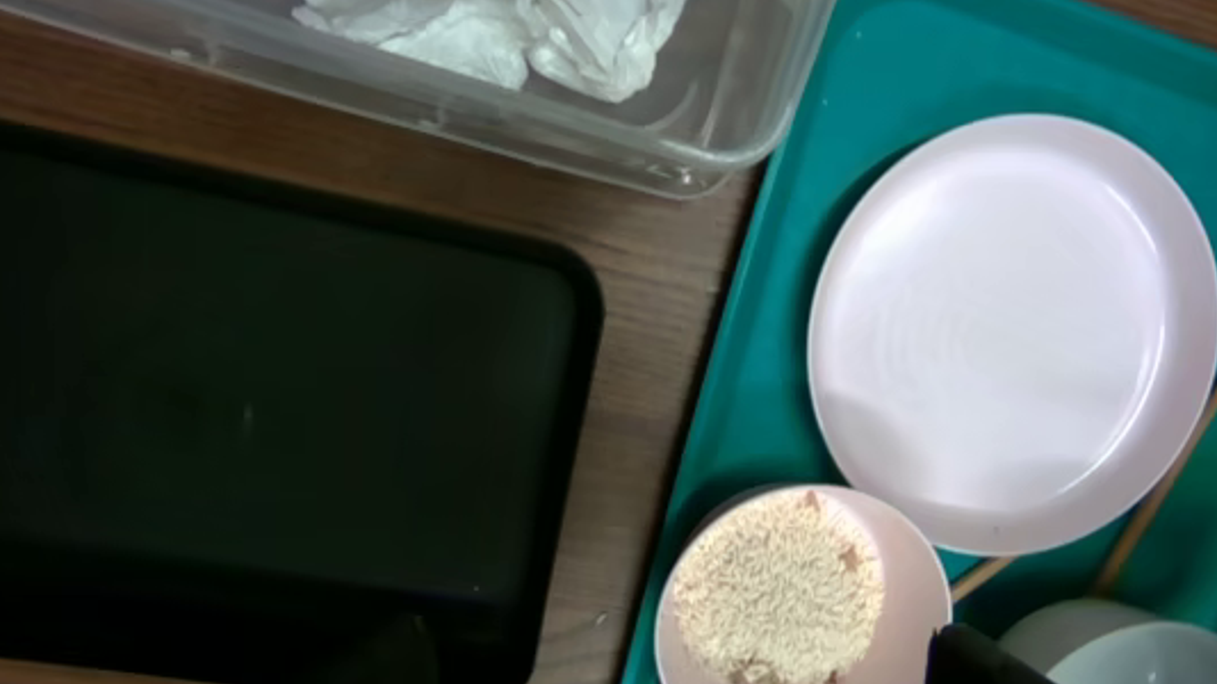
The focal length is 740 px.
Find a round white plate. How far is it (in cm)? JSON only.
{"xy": [1013, 329], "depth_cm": 32.8}
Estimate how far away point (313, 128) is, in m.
0.28
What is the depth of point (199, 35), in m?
0.27
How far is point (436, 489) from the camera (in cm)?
30.8
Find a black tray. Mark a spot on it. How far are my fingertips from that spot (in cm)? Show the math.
Where the fingertips would meet: pixel (676, 653), depth ~ 9.5 cm
Black tray: pixel (274, 365), depth ~ 29.3 cm
Ahead = object depth - fingertip depth = 29.3 - 9.5 = 19.8 cm
Right of the fingertips ~ -16.2 cm
Down from the fingertips ~ -4.4 cm
Distance = sqrt(ahead**2 + right**2 + down**2) = sqrt(19.8**2 + (-16.2)**2 + (-4.4)**2) = 26.0 cm
